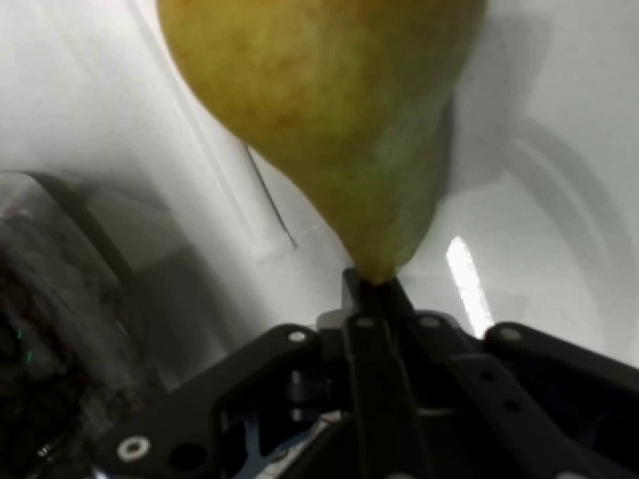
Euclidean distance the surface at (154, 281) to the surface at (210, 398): 11 centimetres
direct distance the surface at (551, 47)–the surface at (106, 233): 16 centimetres
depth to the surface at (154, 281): 20 centimetres
